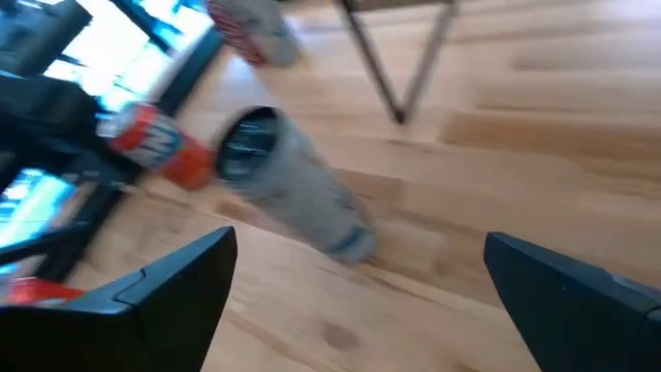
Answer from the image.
Suppose the frame were flipped horizontally; would the canned beverage located at x=272, y=168 then be rightward of the can located at x=140, y=132?
=> no
With image x growing to the right, if the target is the can located at x=140, y=132 and the gripper is at the canned beverage located at x=272, y=168, is the error (target x minus gripper x) negative or positive?
=> negative
